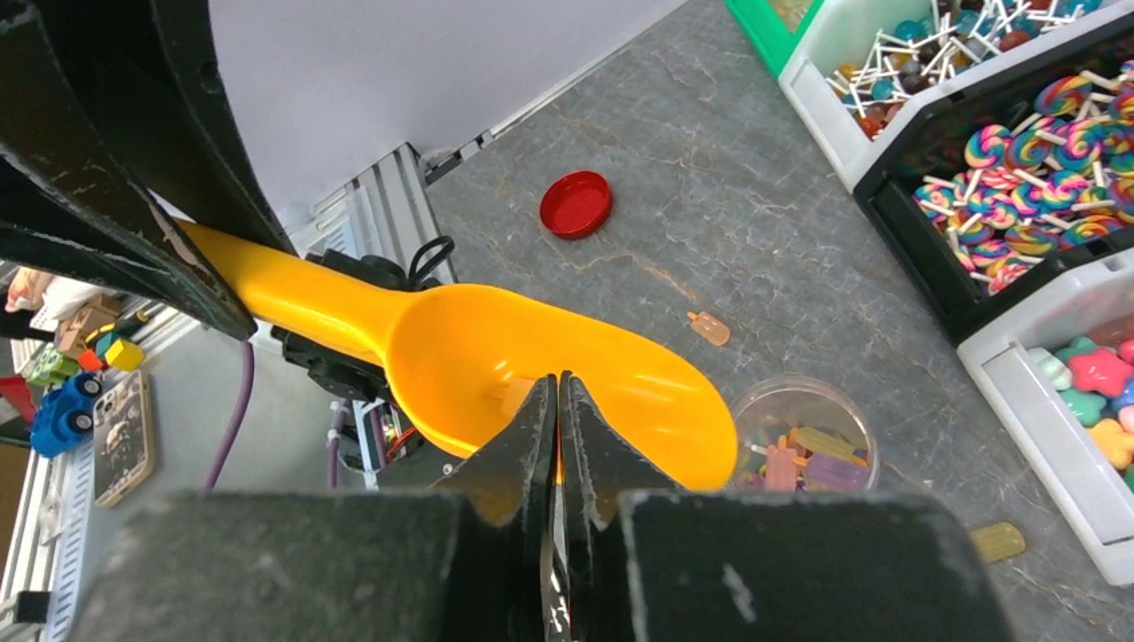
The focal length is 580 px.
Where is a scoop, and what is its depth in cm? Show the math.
Position in the image: (462, 340)
Endpoints: (437, 446), (471, 284)
Apparent span = √((471 − 437)² + (446 − 284)²) = 166 px
Physical span ≈ 5.8 cm
Distance from the camera = focal length × physical span ÷ apparent span = 580 × 5.8 ÷ 166 = 20.3 cm
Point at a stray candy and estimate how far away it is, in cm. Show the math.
Position in the image: (706, 327)
Endpoints: (689, 313), (726, 340)
Apparent span = √((726 − 689)² + (340 − 313)²) = 46 px
Physical span ≈ 3.1 cm
Distance from the camera = focal length × physical span ÷ apparent span = 580 × 3.1 ÷ 46 = 39.1 cm
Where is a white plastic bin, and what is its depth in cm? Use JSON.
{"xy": [1085, 300], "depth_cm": 25.9}
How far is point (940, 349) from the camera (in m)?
0.336
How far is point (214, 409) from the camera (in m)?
0.588
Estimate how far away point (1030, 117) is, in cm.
33.0
